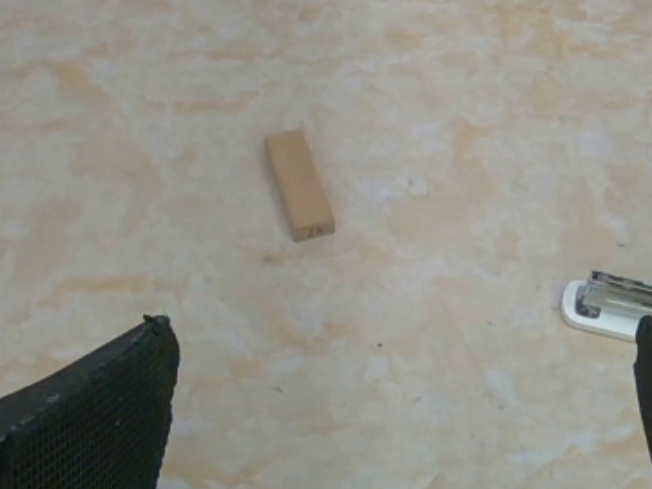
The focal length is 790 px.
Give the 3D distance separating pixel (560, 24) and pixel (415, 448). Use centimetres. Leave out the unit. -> 35.7
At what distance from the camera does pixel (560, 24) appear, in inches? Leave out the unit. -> 23.1
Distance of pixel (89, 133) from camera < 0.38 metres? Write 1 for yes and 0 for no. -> 0
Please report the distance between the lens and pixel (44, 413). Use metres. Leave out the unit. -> 0.099
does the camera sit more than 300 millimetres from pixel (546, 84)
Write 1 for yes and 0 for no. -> 1
